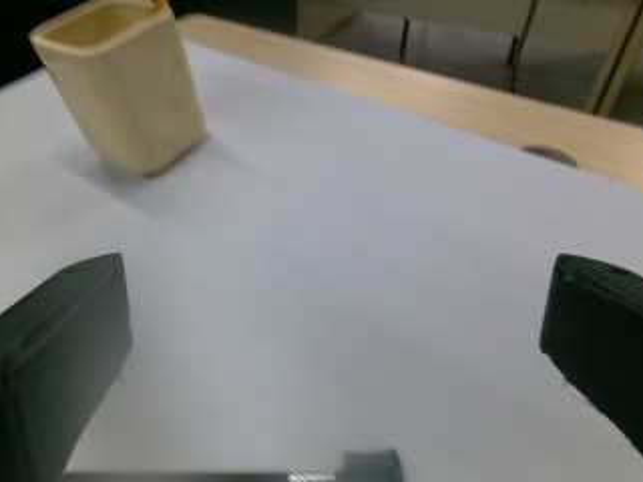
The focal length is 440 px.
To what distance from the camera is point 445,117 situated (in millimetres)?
405

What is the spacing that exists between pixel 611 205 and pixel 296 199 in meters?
0.207

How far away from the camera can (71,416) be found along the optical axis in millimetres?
68

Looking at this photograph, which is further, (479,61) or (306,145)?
(479,61)

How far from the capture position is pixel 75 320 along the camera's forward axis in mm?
69

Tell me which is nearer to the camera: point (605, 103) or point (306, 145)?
point (306, 145)

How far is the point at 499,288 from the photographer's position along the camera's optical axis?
257 mm

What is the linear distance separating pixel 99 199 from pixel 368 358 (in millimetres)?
249

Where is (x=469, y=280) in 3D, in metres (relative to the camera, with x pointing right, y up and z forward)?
(0.086, -0.023, 0.262)

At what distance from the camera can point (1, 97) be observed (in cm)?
48.2

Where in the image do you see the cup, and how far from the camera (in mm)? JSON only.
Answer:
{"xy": [125, 85], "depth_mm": 292}

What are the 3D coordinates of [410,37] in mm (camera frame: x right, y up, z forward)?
(370, 849, 1833)

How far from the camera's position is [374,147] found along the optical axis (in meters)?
0.353

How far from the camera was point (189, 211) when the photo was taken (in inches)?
12.68

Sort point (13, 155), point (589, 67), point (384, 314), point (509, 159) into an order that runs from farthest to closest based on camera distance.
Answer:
point (589, 67) → point (13, 155) → point (509, 159) → point (384, 314)

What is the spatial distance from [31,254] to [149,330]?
12.9cm

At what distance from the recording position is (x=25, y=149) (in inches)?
15.76

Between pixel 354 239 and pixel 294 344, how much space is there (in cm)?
8.3
